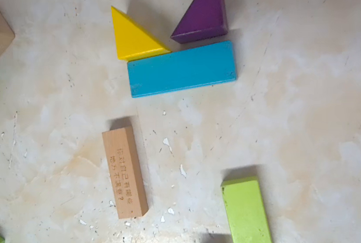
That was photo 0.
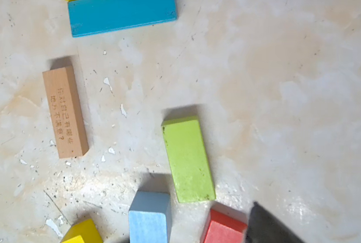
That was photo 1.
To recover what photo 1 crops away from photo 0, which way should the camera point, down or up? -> Up.
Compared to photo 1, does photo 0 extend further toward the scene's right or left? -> Left.
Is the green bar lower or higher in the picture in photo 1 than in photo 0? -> Higher.
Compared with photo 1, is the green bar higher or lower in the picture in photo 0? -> Lower.
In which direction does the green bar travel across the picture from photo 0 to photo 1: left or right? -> Left.
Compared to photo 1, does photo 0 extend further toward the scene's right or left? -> Left.
